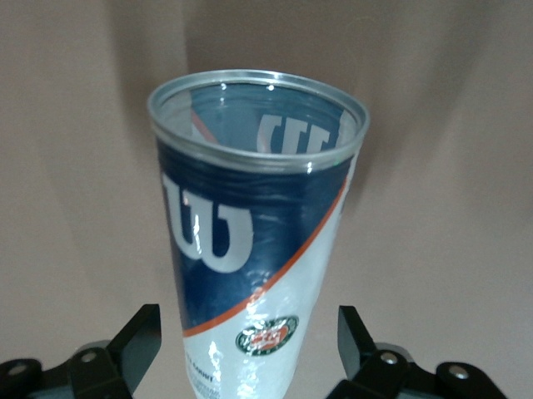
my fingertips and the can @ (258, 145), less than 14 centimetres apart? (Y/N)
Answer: Y.
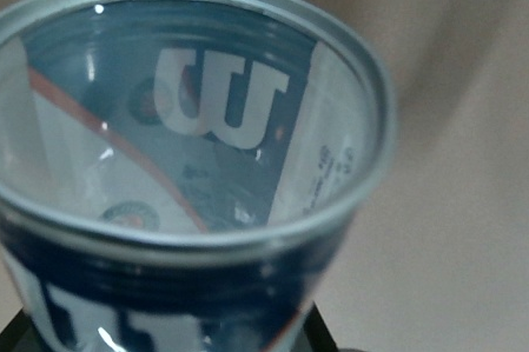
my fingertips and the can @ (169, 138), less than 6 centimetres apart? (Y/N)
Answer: N.
